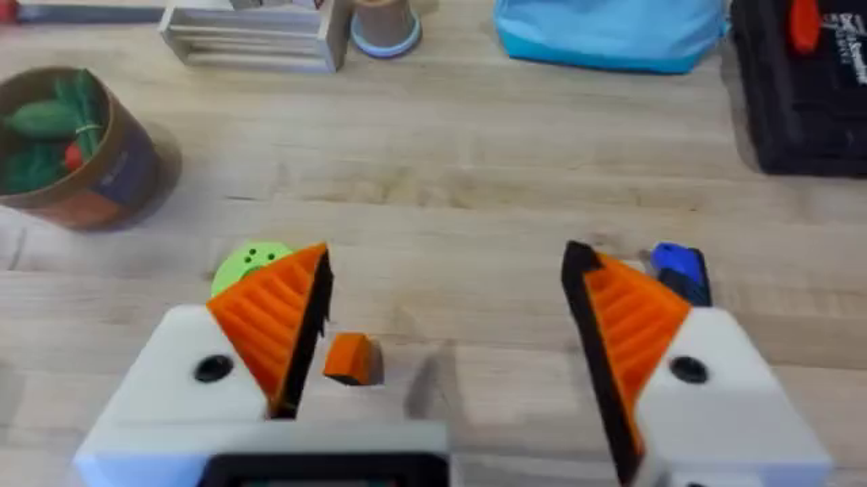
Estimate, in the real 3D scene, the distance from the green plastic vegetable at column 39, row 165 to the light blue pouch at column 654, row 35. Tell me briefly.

Roughly 61 centimeters in a straight line.

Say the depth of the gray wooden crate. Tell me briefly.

Estimated at 55 centimeters.

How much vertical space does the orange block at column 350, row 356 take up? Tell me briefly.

I'd say 9 centimeters.

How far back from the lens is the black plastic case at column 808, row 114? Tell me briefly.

Roughly 46 centimeters.

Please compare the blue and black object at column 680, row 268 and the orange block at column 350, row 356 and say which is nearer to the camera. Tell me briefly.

The orange block is nearer the lens.

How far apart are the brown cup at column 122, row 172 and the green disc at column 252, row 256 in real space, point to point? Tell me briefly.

The distance is about 14 centimeters.

